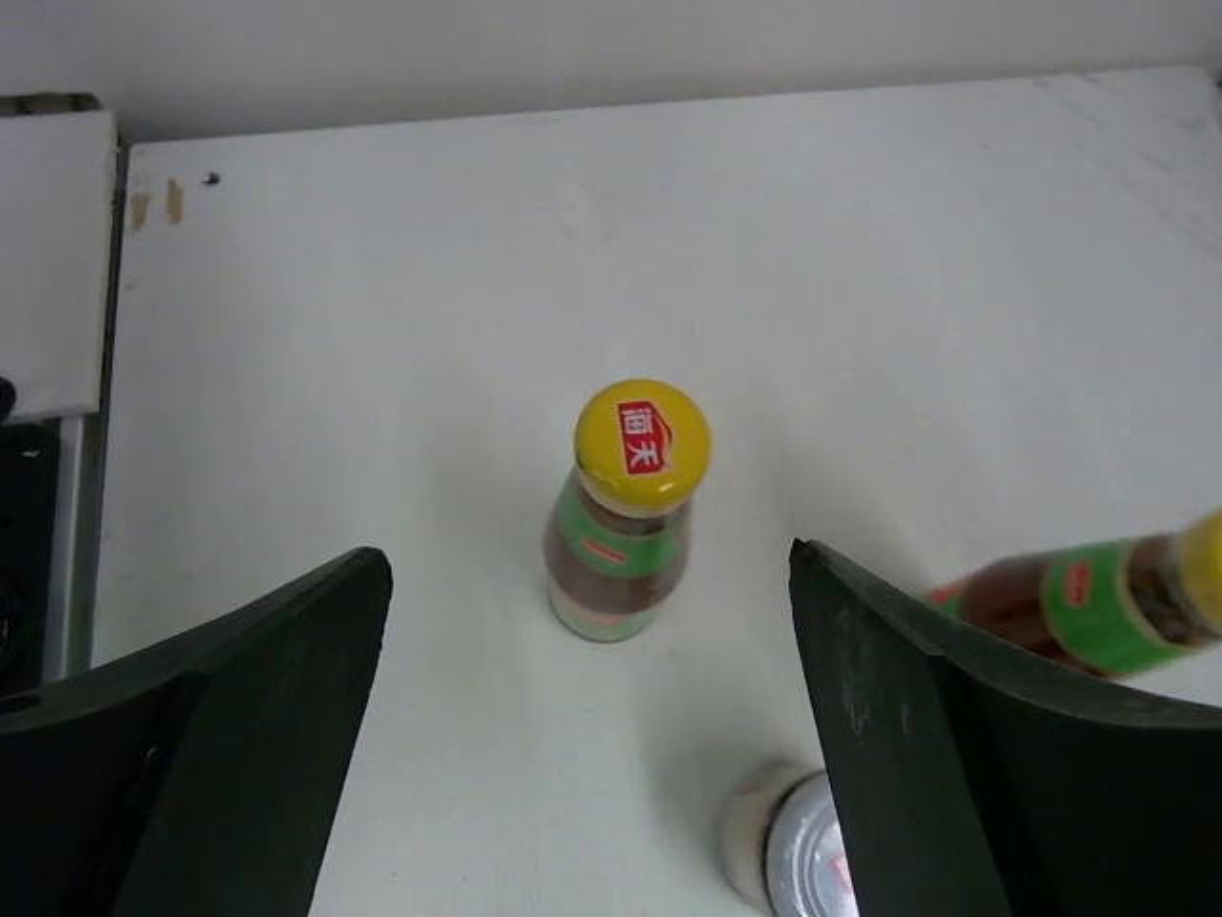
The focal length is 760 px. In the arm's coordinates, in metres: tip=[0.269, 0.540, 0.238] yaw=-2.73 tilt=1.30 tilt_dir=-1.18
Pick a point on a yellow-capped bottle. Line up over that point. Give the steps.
Yellow-capped bottle: pixel (617, 535)
Spot straight below the gripper: (562, 695)
Gap right in the picture ~ 0.011 m
Gap up in the picture ~ 0.022 m
Picture right, in the arm's axes = (cos(yaw), sin(yaw)) = (cos(-2.73), sin(-2.73)) = (-0.916, -0.400)
Picture up, in the arm's axes = (-sin(yaw), cos(yaw)) = (0.400, -0.916)
Move = gap right * picture right + gap up * picture up = 0.011 * (-0.916, -0.400) + 0.022 * (0.400, -0.916) = (-0.001, -0.025) m
Goal = tip + move = (0.269, 0.540) + (-0.001, -0.025) = (0.268, 0.515) m
Length of the move = sqrt((-0.001)**2 + (-0.025)**2) = 0.025 m
Lined up to begin with (within 0.02 m)? 0.025 >= 0.02, so no
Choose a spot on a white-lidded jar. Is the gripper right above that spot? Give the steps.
White-lidded jar: pixel (783, 841)
Spot straight below the gripper: (562, 695)
Gap right in the picture ~ 0.070 m
Gap up in the picture ~ -0.055 m
Picture right, in the arm's axes = (cos(yaw), sin(yaw)) = (cos(-2.73), sin(-2.73)) = (-0.916, -0.400)
Picture up, in the arm's axes = (-sin(yaw), cos(yaw)) = (0.400, -0.916)
Move = gap right * picture right + gap up * picture up = 0.070 * (-0.916, -0.400) + (-0.055) * (0.400, -0.916) = (-0.086, 0.022) m
Goal = tip + move = (0.269, 0.540) + (-0.086, 0.022) = (0.183, 0.562) m
Length of the move = sqrt((-0.086)**2 + 0.022**2) = 0.089 m
Lined up (within 0.02 m)? 0.089 >= 0.02, so no
